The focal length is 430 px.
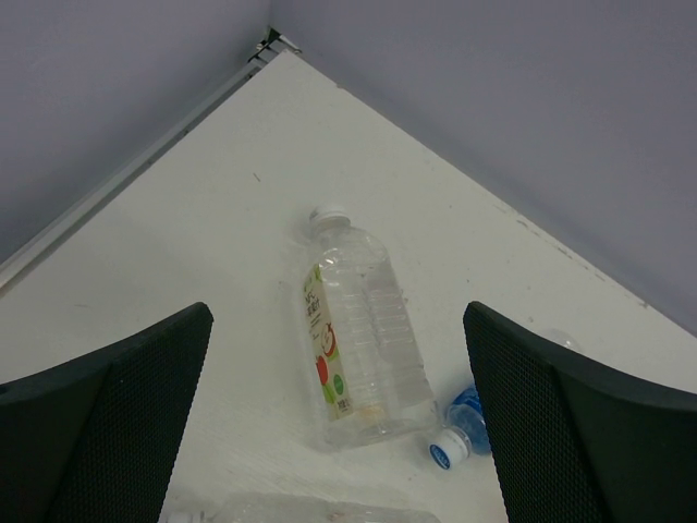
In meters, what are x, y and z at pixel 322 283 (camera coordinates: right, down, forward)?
(-0.028, 0.016, 0.370)

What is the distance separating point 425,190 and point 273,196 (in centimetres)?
21.0

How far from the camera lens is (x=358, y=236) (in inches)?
16.33

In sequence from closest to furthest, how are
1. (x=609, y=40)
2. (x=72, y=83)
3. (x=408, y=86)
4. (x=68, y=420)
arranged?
(x=68, y=420) < (x=72, y=83) < (x=609, y=40) < (x=408, y=86)

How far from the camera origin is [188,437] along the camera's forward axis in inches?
13.44

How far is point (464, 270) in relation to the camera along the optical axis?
21.02 inches

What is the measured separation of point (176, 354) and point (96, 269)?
303 mm

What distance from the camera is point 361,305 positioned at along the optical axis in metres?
0.37

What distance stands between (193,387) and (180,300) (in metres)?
0.27

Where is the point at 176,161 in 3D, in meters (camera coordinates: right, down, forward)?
(-0.190, -0.109, 0.449)

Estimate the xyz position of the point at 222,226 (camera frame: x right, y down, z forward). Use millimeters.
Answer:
(-136, -40, 436)

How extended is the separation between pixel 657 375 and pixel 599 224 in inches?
8.82

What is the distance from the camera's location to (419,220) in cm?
54.3

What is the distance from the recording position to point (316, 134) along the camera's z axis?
1.775 feet

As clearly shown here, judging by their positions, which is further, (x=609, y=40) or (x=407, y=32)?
(x=407, y=32)

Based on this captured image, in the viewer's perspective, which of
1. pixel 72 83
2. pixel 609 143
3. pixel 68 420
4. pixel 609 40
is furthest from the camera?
pixel 609 143

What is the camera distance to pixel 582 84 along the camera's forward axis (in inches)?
19.62

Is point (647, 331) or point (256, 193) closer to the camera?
point (256, 193)

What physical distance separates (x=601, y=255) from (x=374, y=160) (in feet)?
1.27

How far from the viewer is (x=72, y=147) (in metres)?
0.39

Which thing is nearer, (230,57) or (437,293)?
(437,293)

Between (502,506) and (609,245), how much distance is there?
42.4 cm

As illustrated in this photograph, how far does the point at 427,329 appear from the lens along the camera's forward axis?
1.557 ft
